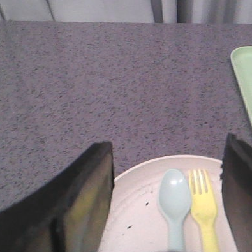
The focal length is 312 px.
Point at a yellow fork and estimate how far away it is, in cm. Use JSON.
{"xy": [203, 205], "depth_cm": 30.7}
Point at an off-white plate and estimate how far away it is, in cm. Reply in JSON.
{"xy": [147, 205], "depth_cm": 31.6}
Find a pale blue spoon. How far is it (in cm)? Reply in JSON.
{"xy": [175, 201], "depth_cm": 30.9}
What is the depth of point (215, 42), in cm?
56.1
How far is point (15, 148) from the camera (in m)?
0.37
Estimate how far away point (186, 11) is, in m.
0.64
